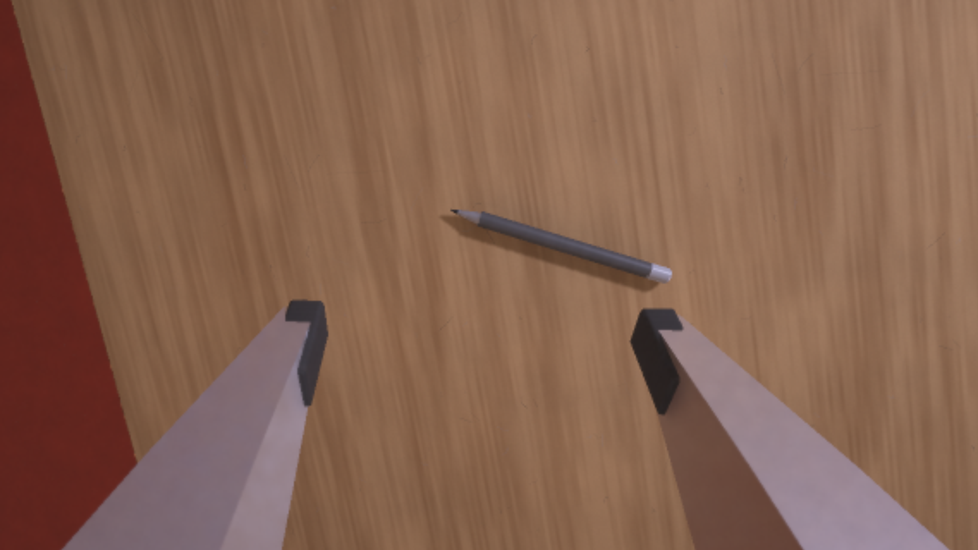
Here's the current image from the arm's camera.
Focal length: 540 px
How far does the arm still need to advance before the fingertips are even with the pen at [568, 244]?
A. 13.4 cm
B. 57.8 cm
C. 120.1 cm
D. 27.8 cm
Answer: A
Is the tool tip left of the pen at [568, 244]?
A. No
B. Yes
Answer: B
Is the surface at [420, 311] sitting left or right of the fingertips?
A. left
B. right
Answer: A
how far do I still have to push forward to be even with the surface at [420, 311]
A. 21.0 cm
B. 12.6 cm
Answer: B
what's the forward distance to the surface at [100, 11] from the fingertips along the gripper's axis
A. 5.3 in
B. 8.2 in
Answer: B
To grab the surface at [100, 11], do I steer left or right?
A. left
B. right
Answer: A
